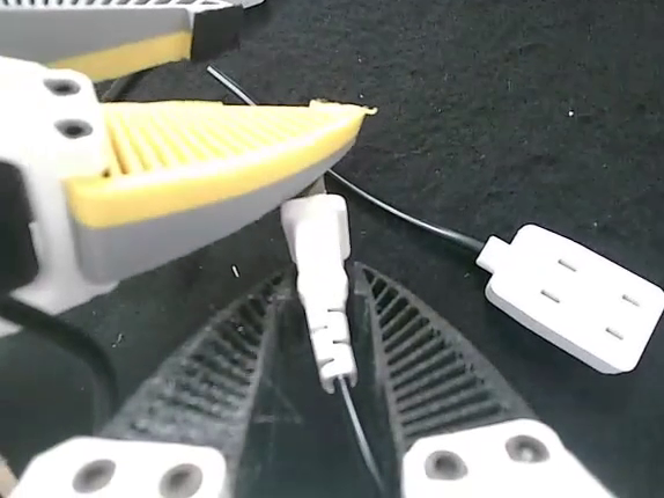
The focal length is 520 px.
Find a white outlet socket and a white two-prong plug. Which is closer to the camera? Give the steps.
White outlet socket: at (575, 298), depth ≈ 16.3 cm
White two-prong plug: at (318, 256), depth ≈ 11.9 cm
Compare the depths: 11.9 < 16.3
Closer to the camera: white two-prong plug
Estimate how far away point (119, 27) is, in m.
0.12
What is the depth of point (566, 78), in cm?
21.2
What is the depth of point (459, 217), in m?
0.20
